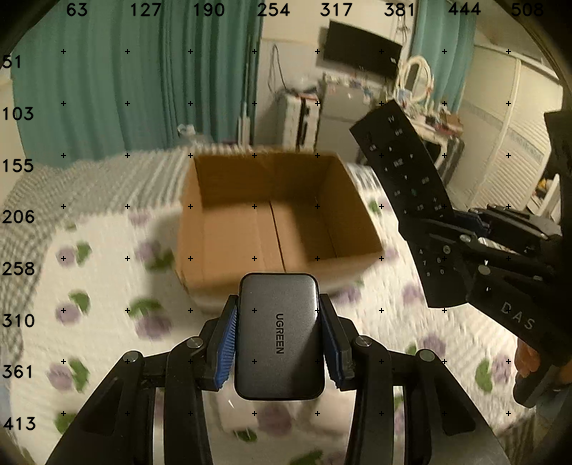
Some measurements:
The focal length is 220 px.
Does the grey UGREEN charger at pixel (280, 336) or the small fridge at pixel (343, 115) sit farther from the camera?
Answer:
the small fridge
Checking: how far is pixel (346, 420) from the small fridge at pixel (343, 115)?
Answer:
183.7 centimeters
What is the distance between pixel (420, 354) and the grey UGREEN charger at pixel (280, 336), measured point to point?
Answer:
6.1 centimeters
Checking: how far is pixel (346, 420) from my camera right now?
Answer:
17.3 centimeters
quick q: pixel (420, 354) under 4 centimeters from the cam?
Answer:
no
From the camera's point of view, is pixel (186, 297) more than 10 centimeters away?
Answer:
yes
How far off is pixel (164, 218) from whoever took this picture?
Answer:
31.9 centimeters
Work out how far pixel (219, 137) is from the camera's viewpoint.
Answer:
198.0 centimeters
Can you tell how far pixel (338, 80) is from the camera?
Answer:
136.0 centimeters
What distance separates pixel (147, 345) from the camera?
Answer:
20.6 centimeters
